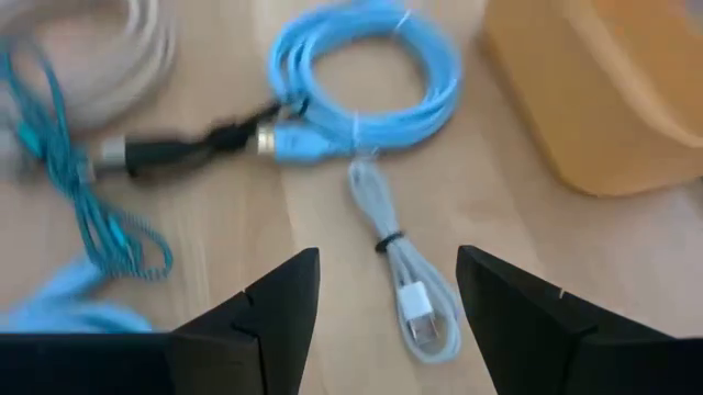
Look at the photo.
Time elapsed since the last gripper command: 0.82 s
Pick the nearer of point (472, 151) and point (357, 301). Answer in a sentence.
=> It's point (357, 301).
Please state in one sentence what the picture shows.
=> The picture shows several bundled cables lying on a light wooden surface, viewed from above two black gripper fingers.
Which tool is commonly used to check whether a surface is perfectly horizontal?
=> A spirit level
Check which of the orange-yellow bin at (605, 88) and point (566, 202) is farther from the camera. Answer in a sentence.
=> My answer is point (566, 202).
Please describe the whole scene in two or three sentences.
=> Several coiled and bundled cables in blue, teal and whitish tones lie on a light wood-like surface. Part of an orange-yellow container is visible in the upper right corner. Two black gripper fingers extend into view from the bottom edge.
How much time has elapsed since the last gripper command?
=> The elapsed time is 0.82 s.
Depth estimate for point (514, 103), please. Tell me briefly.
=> 10.5 in.
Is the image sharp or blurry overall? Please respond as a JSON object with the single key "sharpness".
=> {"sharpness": "blurry"}
